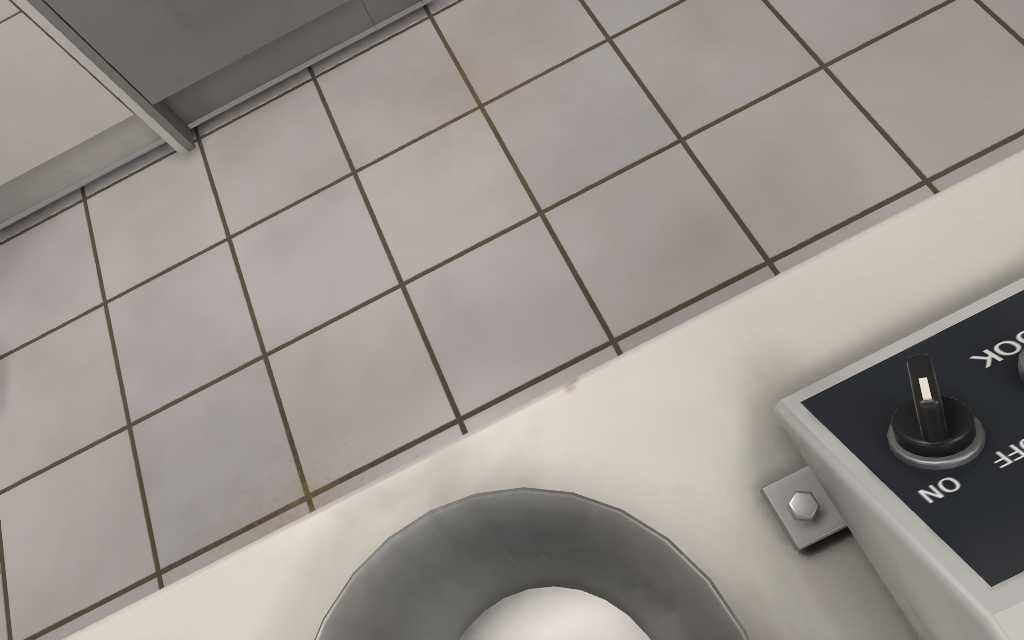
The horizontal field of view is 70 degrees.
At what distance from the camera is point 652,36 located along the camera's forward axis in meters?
1.486

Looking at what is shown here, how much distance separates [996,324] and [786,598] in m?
0.119

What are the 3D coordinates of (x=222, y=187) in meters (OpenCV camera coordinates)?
(-0.635, -0.291, 1.592)

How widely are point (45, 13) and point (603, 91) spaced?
40.42 inches

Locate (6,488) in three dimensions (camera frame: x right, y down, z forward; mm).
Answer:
(-991, 330, 1423)

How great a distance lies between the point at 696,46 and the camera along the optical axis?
4.766ft

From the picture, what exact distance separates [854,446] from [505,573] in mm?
126

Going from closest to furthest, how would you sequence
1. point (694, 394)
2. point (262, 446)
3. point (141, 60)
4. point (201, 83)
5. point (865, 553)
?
point (865, 553) < point (694, 394) < point (262, 446) < point (141, 60) < point (201, 83)

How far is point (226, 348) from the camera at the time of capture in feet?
4.693

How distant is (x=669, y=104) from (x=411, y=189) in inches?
21.17

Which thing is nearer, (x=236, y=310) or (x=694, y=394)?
(x=694, y=394)

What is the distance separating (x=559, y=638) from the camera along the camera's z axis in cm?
26.3

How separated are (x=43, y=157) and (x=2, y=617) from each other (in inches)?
35.53

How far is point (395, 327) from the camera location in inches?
53.69

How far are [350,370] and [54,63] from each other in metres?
0.801

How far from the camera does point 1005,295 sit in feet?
0.847

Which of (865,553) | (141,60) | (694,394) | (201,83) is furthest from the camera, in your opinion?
(201,83)

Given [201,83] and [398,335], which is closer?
[398,335]

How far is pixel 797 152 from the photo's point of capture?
131.5 centimetres

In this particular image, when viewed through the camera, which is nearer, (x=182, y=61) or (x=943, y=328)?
(x=943, y=328)

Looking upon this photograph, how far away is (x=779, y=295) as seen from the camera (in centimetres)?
29.4

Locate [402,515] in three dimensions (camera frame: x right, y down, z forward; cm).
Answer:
(-4.4, 7.9, 29.5)

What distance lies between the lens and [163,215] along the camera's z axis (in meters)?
1.600
